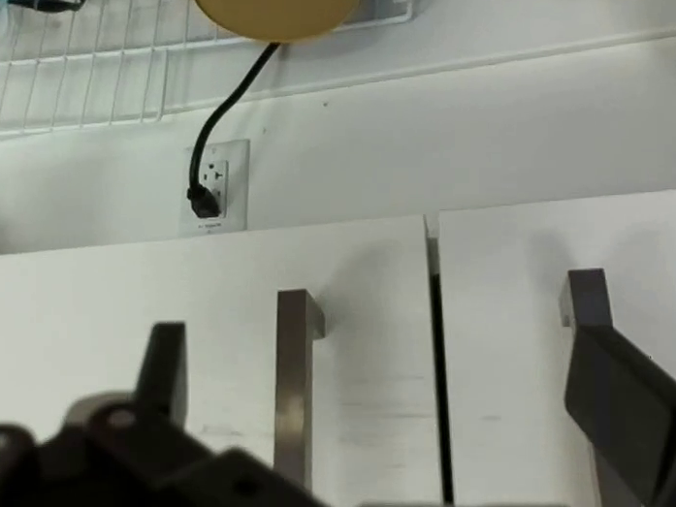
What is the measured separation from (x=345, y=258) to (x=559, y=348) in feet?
0.315

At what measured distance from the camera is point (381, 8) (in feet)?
2.513

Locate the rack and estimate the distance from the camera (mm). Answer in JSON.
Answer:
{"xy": [45, 57], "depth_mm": 839}

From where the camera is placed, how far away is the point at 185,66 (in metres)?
0.798

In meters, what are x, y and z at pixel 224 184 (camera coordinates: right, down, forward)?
(-0.119, -0.072, 0.735)

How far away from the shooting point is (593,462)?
0.872ft

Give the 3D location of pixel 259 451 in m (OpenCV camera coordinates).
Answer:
(-0.034, 0.084, 0.299)

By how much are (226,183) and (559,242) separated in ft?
1.558

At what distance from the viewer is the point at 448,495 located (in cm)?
29.1

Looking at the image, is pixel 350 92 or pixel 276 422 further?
pixel 350 92

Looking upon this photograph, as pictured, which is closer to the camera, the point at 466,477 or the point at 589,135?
the point at 466,477

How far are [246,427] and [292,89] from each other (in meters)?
0.520

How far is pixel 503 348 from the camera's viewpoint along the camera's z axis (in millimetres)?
301

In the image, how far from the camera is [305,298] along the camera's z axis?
293 millimetres

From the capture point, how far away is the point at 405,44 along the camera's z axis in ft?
2.466

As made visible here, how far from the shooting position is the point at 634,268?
30.3 centimetres

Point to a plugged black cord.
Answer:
[239,93]

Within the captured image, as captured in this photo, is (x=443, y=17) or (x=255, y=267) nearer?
(x=255, y=267)

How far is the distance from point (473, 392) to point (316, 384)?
0.212 ft
